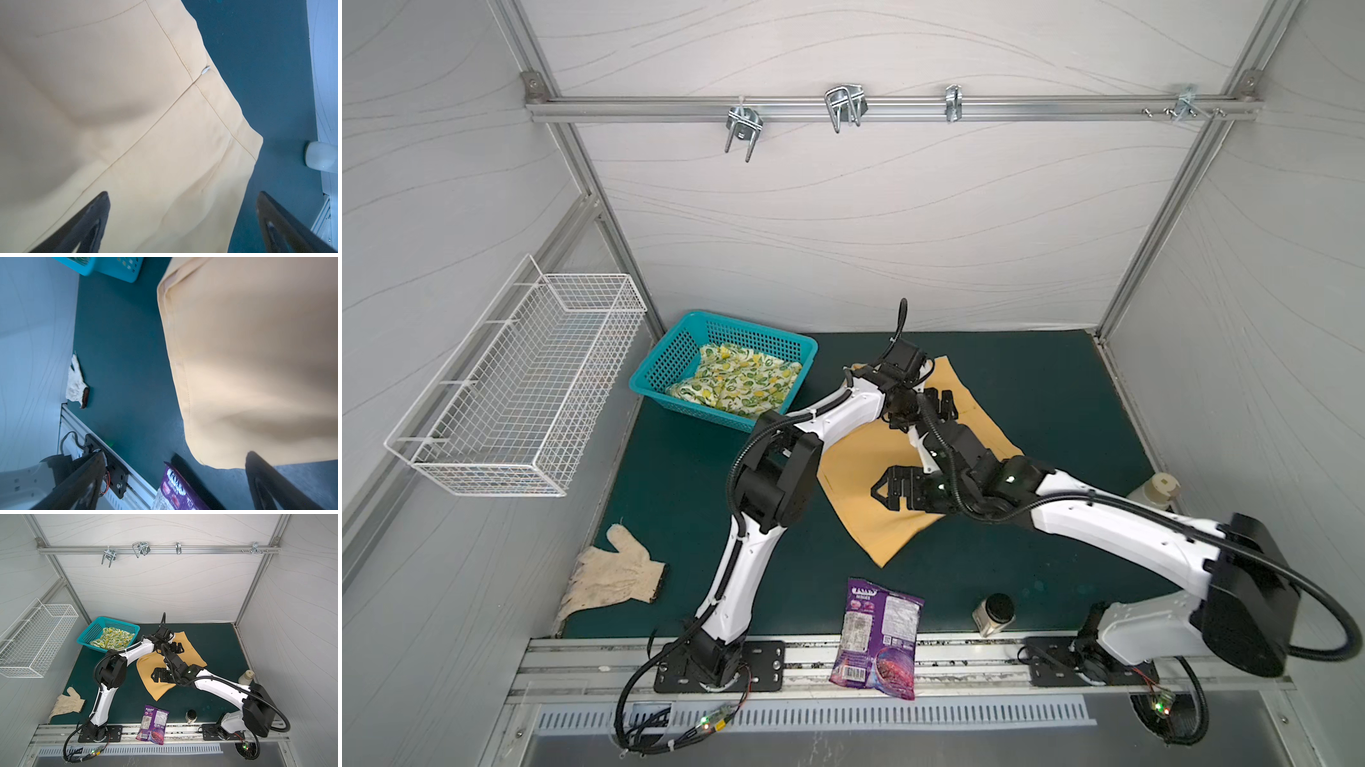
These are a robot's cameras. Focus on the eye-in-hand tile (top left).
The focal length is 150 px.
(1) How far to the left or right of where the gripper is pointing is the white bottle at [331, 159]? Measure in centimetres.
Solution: right by 32.1 centimetres
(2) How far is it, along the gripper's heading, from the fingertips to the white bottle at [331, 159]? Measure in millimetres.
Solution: 181 millimetres
